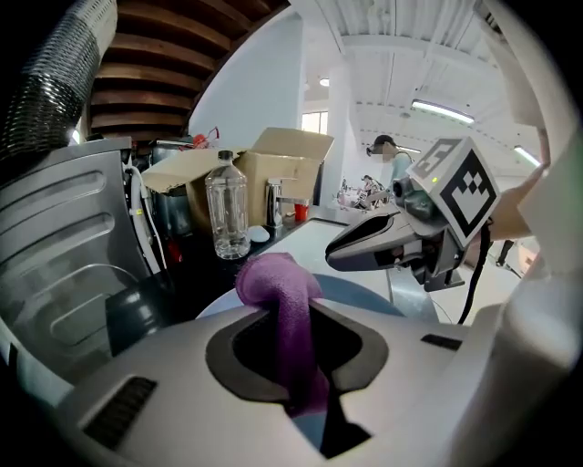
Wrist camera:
How far back from the spot at (214, 170) is the spot at (320, 160) along the optical axis?
[A] 102.0 cm
[B] 53.4 cm
[B] 53.4 cm
Which has the lower depth value, the spot at (313, 236) or the spot at (345, 237)?
[A] the spot at (313, 236)
[B] the spot at (345, 237)
[B] the spot at (345, 237)
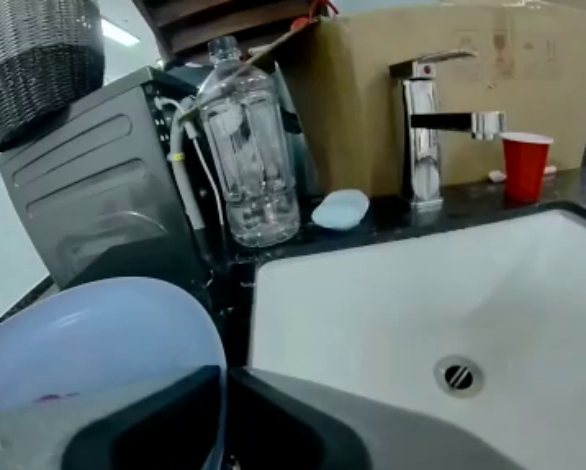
How far back from the plate near (77, 341) is the spot at (210, 105) along the optical axis?
[A] 4.2 cm
[B] 7.4 cm
[C] 2.4 cm
[B] 7.4 cm
Which has the lower depth value, the spot at (432, 318) or the spot at (213, 51)?
[A] the spot at (432, 318)
[B] the spot at (213, 51)
[A] the spot at (432, 318)
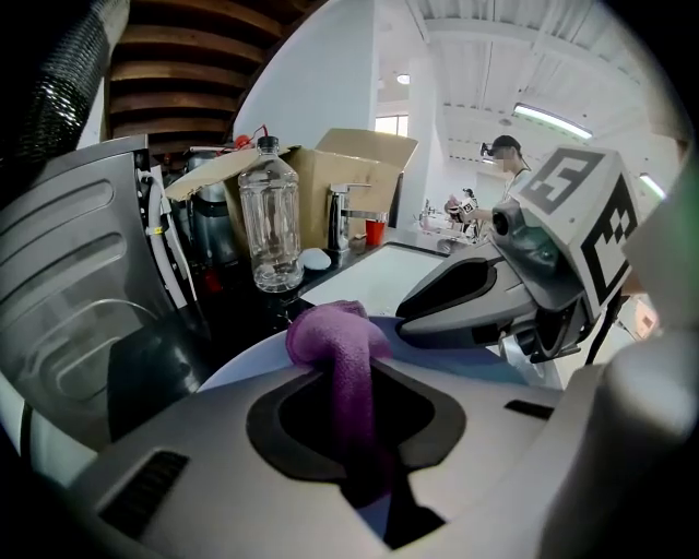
Which has the lower depth value, the cloth near (341, 349) or the spot at (430, 328)?
[A] the spot at (430, 328)
[B] the cloth near (341, 349)
[B] the cloth near (341, 349)
